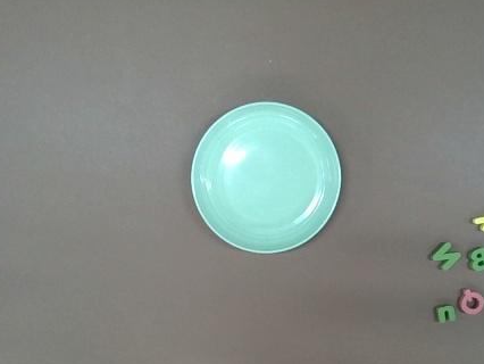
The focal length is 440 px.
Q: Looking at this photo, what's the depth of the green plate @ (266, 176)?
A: ~24.0 in
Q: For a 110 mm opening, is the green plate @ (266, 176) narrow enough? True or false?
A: false
